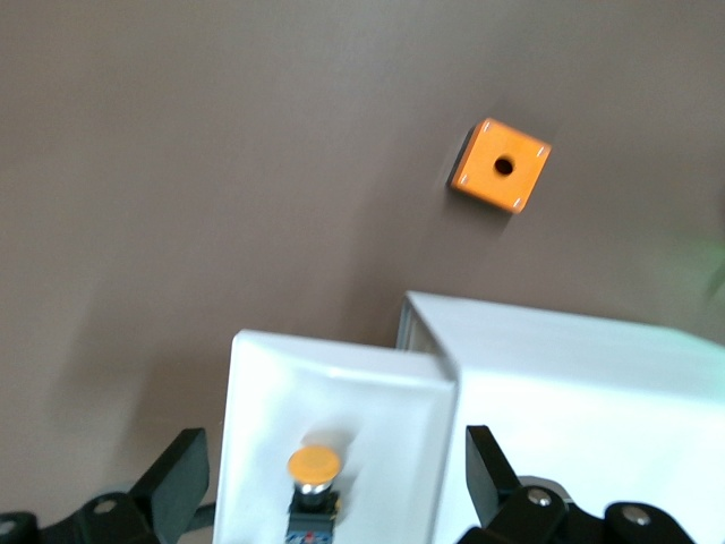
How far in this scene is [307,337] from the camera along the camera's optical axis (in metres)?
0.554

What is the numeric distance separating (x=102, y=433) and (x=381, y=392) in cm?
44.3

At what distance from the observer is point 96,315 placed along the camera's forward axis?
540 mm

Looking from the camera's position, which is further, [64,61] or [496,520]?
[64,61]

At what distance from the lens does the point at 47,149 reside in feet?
1.647

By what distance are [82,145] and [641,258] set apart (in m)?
0.692

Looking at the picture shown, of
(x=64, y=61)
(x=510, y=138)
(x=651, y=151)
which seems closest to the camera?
(x=510, y=138)

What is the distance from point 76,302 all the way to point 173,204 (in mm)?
175

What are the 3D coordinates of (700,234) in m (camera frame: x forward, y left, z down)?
(0.547, -0.423, -0.050)

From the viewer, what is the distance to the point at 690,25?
0.499 m

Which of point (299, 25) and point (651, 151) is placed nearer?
point (299, 25)

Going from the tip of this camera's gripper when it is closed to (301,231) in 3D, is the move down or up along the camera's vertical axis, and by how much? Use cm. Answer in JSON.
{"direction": "up", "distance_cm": 11.0}

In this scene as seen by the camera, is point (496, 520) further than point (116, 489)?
No

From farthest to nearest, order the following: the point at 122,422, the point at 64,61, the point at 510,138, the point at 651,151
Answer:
1. the point at 122,422
2. the point at 651,151
3. the point at 64,61
4. the point at 510,138

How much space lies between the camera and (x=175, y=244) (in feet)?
1.731

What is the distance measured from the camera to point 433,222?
532mm

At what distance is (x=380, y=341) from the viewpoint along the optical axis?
1.831 feet

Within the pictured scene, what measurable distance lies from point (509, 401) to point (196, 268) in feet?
1.329

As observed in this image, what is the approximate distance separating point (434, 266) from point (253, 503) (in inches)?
12.75

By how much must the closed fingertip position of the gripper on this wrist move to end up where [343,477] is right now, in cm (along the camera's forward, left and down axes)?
(18.7, 0.6, 10.4)

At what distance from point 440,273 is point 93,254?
1.386 feet

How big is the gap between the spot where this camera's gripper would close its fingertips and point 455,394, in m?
0.127

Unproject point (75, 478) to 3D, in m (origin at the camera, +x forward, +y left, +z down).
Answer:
(0.583, 0.389, 0.275)

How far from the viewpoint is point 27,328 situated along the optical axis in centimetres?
54.1

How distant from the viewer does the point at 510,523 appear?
0.310 ft

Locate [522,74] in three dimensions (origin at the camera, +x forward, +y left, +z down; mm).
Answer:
(503, -182, -231)

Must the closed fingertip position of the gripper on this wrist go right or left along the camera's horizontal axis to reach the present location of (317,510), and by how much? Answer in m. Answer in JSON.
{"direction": "left", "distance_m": 0.025}
